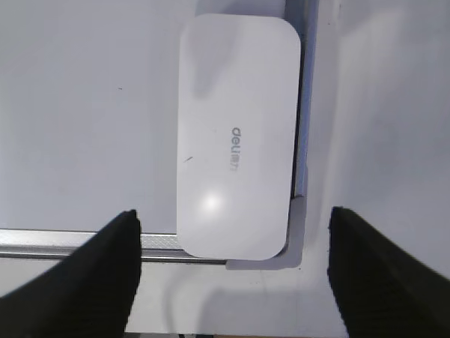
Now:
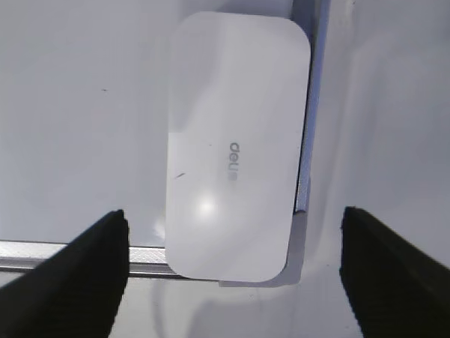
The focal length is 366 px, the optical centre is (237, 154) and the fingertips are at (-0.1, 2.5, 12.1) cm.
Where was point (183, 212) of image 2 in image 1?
[192, 194]
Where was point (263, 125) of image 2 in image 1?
[261, 111]
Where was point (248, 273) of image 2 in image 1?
[251, 251]
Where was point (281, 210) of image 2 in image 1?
[280, 189]
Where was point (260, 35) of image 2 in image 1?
[256, 32]
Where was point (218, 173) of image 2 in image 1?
[222, 157]
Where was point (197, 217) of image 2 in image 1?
[203, 201]
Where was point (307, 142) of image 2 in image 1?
[302, 126]
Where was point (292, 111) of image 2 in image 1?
[286, 97]
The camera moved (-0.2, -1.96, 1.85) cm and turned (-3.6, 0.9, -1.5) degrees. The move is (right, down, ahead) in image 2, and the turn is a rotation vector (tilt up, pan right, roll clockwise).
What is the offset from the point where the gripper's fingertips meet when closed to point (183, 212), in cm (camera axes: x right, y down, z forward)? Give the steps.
In image 1: (192, 194)
Lens distortion: small
Corrected for the turn = (192, 194) rotated by (3.6, -0.9, 1.5) degrees = (186, 170)
Disparity in y = 170 − 212 = -42 px
Pixels from centre = 170 − 154 = 16 px
Depth = (focal length × move down − pixels from centre × move ahead) ÷ disparity = (366 × (-1.96) − 16 × 1.85) ÷ (-42) = (-717.36 − 29.6) ÷ (-42) = -746.96 ÷ (-42) = 17.8 cm
Right of the camera = (x − centre x) × depth ÷ focal length = (183 − 237) × 17.8 ÷ 366 = -2.6 cm
Down from the camera = (y − centre y) × depth ÷ focal length = (212 − 154) × 17.8 ÷ 366 = 2.8 cm
From the fingertips = (right, down, depth) − fingertips = (-2.6, 2.8, 17.8) − (-0.1, 2.5, 12.1) = (-2.5, 0.3, 5.7) cm
Between the fingers? no
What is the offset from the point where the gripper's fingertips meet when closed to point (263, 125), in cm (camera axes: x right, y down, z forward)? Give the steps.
In image 1: (261, 111)
Lens distortion: small
Corrected for the turn = (261, 111) rotated by (3.6, -0.9, 1.5) degrees = (257, 88)
Disparity in y = 88 − 125 = -37 px
Pixels from centre = 88 − 154 = -66 px
Depth = (focal length × move down − pixels from centre × move ahead) ÷ disparity = (366 × (-1.96) − (-66) × 1.85) ÷ (-37) = (-717.36 − (-122.1)) ÷ (-37) = -595.26 ÷ (-37) = 16.1 cm
Right of the camera = (x − centre x) × depth ÷ focal length = (263 − 237) × 16.1 ÷ 366 = 1.1 cm
Down from the camera = (y − centre y) × depth ÷ focal length = (125 − 154) × 16.1 ÷ 366 = -1.3 cm
From the fingertips = (right, down, depth) − fingertips = (1.1, -1.3, 16.1) − (-0.1, 2.5, 12.1) = (1.2, -3.8, 4.0) cm
Between the fingers? no
